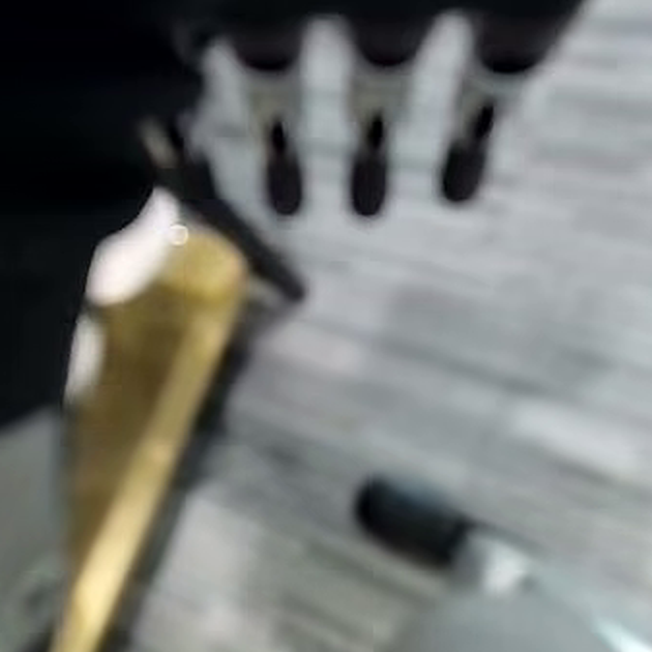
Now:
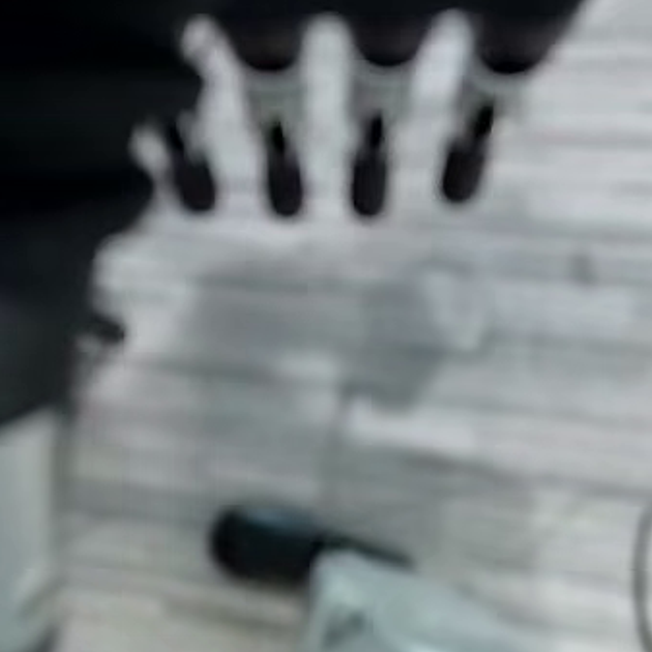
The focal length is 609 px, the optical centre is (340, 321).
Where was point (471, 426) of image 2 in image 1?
[637, 446]
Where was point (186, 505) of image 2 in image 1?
[338, 465]
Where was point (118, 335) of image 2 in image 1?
[300, 294]
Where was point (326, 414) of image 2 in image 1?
[484, 407]
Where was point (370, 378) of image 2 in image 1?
[537, 379]
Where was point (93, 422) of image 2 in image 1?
[266, 372]
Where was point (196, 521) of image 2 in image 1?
[345, 480]
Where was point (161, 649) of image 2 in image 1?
[300, 585]
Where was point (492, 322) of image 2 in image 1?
out of view
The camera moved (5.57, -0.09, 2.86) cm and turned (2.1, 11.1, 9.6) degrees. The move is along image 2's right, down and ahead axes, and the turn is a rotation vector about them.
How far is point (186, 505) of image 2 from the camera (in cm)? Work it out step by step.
Same point in image 1: (338, 465)
Lens distortion: small
Without the rotation = (338, 465) rotated by (-2.1, -11.1, -9.6) degrees = (245, 500)
Disparity in x = 245 - 186 = 59 px
Pixels from centre = 245 - 340 = -95 px
Depth = (focal length × move right - pixels from centre × move ahead) / disparity = (609 × 5.57 - (-95) × 2.86) / 59 = (3392.13 - (-271.7)) / 59 = 3663.83 / 59 = 62.1 cm
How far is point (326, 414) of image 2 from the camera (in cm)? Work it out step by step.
Same point in image 1: (484, 407)
Lens distortion: small
Without the rotation = (484, 407) rotated by (-2.1, -11.1, -9.6) degrees = (378, 412)
Disparity in x = 378 - 326 = 52 px
Pixels from centre = 378 - 340 = 38 px
Depth = (focal length × move right - pixels from centre × move ahead) / disparity = (609 × 5.57 - 38 × 2.86) / 52 = (3392.13 - 108.68) / 52 = 3283.45 / 52 = 63.1 cm
